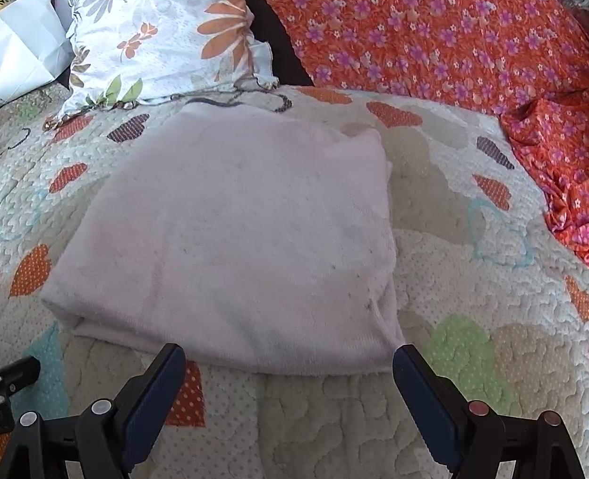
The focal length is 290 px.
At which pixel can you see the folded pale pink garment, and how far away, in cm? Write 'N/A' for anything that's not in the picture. (238, 243), 16.7 cm
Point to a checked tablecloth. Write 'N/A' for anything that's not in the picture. N/A
